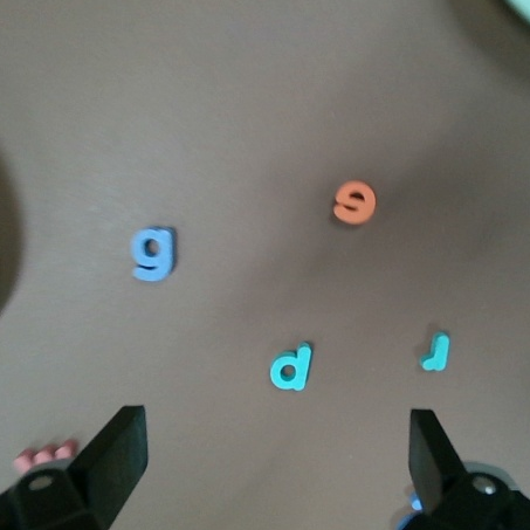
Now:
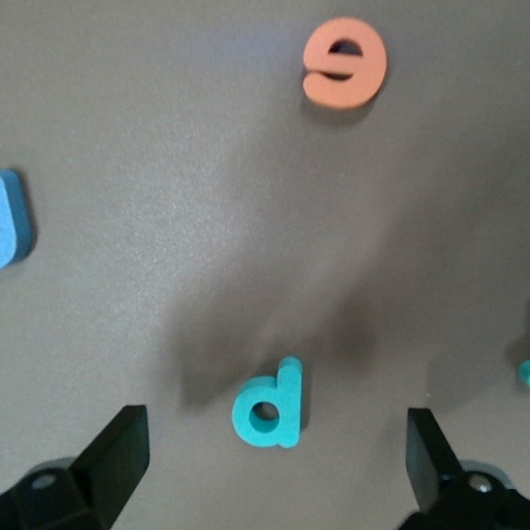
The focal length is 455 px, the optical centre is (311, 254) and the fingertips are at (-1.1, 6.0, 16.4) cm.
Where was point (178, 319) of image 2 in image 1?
[247, 315]
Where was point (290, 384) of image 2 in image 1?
[304, 356]
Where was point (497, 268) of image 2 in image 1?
[414, 307]
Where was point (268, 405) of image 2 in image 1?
[291, 366]
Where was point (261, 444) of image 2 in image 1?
[284, 387]
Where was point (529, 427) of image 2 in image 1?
[421, 389]
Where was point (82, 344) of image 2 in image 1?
[192, 323]
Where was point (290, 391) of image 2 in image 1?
[304, 360]
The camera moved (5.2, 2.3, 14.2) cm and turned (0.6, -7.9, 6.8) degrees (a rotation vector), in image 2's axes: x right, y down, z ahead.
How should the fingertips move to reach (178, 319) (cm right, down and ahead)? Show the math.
Match in image 1: (247, 315)
Lens distortion: small
Without the rotation = (247, 315) rotated by (-0.6, 7.9, -6.8) degrees = (318, 323)
Disparity in x = 318 - 178 = 140 px
Pixels from centre = 318 - 311 = 7 px
Depth = (focal length * move right - pixels from centre * move ahead) / disparity = (455 * 5.2 - 7 * 14.2) / 140 = (2366 - 99.4) / 140 = 2266.6 / 140 = 16.2 cm
Right of the camera = (x - centre x) * depth / focal length = (178 - 311) * 16.2 / 455 = -4.7 cm
Down from the camera = (y - centre y) * depth / focal length = (319 - 254) * 16.2 / 455 = 2.3 cm
Offset = (right, down, depth) - fingertips = (-4.7, 2.3, 16.2) - (-1.1, 6.0, 16.4) = (-3.6, -3.7, -0.2) cm
Is that point where the fingertips would close? no
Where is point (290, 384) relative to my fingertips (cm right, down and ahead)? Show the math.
Match in image 1: (304, 356)
Lens distortion: small
Without the rotation = (304, 356) rotated by (-0.6, 7.9, -6.8) degrees = (380, 358)
Disparity in x = 380 - 290 = 90 px
Pixels from centre = 380 - 311 = 69 px
Depth = (focal length * move right - pixels from centre * move ahead) / disparity = (455 * 5.2 - 69 * 14.2) / 90 = (2366 - 979.8) / 90 = 1386.2 / 90 = 15.4 cm
Right of the camera = (x - centre x) * depth / focal length = (290 - 311) * 15.4 / 455 = -0.7 cm
Down from the camera = (y - centre y) * depth / focal length = (384 - 254) * 15.4 / 455 = 4.4 cm
Offset = (right, down, depth) - fingertips = (-0.7, 4.4, 15.4) - (-1.1, 6.0, 16.4) = (0.4, -1.6, -1.0) cm
Is that point where the fingertips would close? maybe
